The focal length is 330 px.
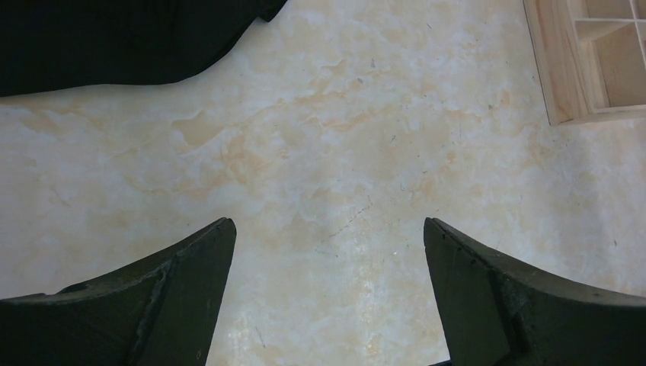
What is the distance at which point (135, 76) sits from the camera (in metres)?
0.250

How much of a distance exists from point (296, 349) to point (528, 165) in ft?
1.092

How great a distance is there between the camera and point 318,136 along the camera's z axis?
0.319m

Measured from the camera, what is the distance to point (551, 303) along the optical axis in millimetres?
63

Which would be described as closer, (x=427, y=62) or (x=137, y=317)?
(x=137, y=317)

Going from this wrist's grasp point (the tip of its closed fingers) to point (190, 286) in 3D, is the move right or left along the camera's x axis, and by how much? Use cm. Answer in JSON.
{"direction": "left", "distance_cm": 4.3}

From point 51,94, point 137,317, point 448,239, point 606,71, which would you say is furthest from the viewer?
point 606,71

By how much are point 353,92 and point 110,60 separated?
209 mm

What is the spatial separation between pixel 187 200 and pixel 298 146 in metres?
0.109

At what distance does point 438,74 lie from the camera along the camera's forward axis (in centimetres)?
37.0

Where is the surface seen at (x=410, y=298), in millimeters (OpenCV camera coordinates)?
(82, 115, 327)

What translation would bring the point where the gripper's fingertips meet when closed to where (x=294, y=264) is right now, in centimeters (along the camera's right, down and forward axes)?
(-3.1, 5.4, 14.8)

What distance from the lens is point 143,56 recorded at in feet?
0.835

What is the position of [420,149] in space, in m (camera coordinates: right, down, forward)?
(0.098, -0.036, 0.351)

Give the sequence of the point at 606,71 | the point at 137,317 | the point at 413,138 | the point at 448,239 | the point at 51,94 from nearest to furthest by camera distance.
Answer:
the point at 137,317
the point at 448,239
the point at 51,94
the point at 413,138
the point at 606,71

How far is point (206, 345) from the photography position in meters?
0.114

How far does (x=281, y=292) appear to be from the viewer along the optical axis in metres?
0.291

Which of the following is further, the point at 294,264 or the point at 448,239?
the point at 294,264

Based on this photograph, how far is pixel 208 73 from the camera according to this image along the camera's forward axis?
11.61 inches

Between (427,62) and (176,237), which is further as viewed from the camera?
(427,62)

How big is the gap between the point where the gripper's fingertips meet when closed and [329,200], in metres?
0.165

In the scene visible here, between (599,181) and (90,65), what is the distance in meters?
0.567

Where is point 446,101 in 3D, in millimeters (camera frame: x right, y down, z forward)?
(132, -92, 368)

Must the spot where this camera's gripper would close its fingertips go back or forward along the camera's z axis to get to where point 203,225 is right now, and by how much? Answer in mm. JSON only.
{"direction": "forward", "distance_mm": 129}

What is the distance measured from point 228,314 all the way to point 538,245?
1.143 feet

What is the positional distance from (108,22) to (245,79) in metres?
0.109

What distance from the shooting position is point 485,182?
37.1 centimetres
